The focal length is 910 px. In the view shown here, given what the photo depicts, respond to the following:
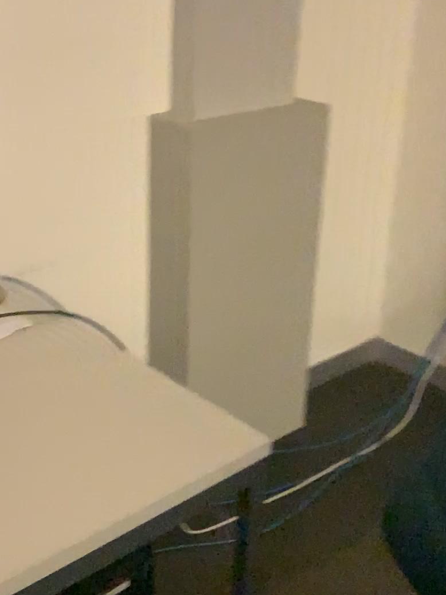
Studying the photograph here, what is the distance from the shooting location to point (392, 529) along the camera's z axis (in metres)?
1.13

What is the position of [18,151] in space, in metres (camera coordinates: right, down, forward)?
(-0.44, -0.31, 1.94)

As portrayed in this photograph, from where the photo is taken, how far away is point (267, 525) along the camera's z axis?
2.31 metres

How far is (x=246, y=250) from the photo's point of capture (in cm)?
233

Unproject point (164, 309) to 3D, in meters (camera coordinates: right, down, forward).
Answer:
(-0.14, 0.03, 2.23)

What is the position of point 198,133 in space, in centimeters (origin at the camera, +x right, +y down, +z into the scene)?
(-6, -38, 208)

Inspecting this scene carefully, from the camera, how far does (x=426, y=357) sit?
9.10ft

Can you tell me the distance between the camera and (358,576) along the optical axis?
2.10m

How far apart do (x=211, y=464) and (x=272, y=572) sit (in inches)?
37.6

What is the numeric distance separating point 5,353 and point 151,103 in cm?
85

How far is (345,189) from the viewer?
284 centimetres

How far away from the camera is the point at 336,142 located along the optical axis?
2.74 m

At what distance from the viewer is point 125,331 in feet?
7.64

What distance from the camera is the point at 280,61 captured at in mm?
2357
